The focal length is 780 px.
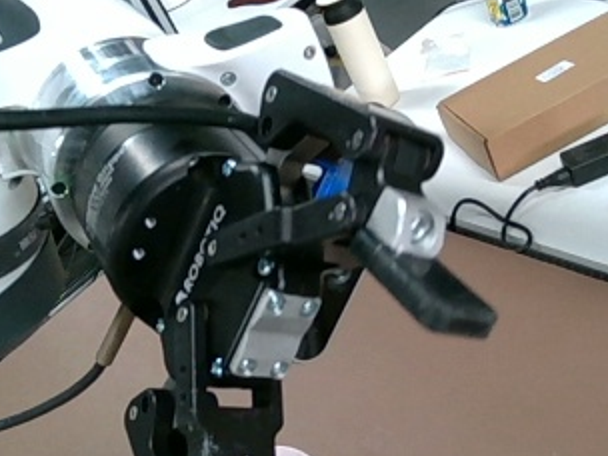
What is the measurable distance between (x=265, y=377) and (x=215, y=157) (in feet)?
0.281

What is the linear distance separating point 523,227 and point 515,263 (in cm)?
7.2

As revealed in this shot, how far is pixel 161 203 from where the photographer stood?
28.4 centimetres

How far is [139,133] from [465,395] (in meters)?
0.568

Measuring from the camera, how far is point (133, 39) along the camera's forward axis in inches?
13.35

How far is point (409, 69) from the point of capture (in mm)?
1444

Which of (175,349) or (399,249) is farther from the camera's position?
(175,349)

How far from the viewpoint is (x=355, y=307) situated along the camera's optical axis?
38.01 inches

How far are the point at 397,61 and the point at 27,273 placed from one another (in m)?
1.227

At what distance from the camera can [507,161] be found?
102.7 cm

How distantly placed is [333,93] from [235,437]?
0.465ft

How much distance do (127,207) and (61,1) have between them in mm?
127

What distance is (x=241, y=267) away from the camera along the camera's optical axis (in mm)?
277

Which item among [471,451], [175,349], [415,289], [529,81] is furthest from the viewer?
[529,81]

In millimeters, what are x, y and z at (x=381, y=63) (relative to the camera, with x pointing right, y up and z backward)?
(133, 282, -1335)

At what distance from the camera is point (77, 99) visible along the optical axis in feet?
1.020

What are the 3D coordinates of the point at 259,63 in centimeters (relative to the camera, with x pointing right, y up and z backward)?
(-1.9, 7.2, -34.1)

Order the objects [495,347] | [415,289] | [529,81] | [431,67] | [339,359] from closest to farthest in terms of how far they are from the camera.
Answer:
[415,289] < [495,347] < [339,359] < [529,81] < [431,67]

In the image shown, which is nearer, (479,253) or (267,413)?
(267,413)

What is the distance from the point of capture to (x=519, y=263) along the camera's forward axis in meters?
0.895

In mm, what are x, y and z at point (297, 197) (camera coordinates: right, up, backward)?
(-2, 11, -282)

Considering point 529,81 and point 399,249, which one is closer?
point 399,249

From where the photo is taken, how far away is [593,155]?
96.9 centimetres
